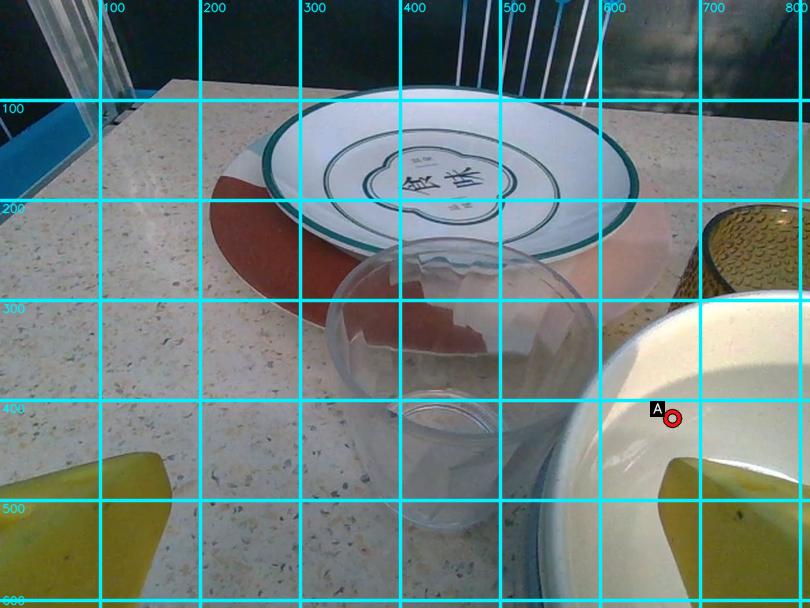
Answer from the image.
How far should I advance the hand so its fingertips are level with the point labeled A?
3.1 centimeters
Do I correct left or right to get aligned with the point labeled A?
Right
